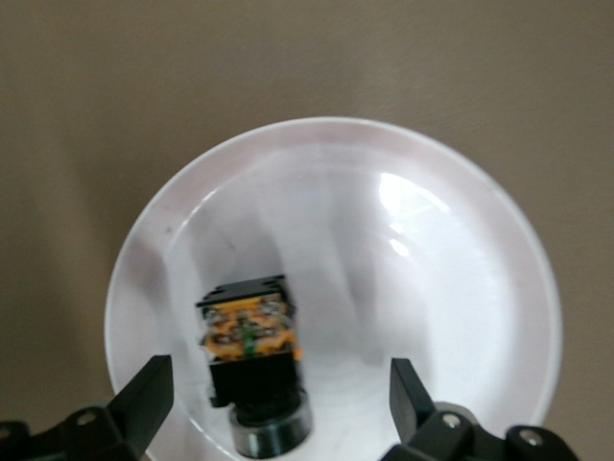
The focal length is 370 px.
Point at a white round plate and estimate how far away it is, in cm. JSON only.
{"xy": [410, 258], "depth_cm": 16.0}
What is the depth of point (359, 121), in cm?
14.3
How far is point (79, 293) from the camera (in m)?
0.172
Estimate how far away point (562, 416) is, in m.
0.173
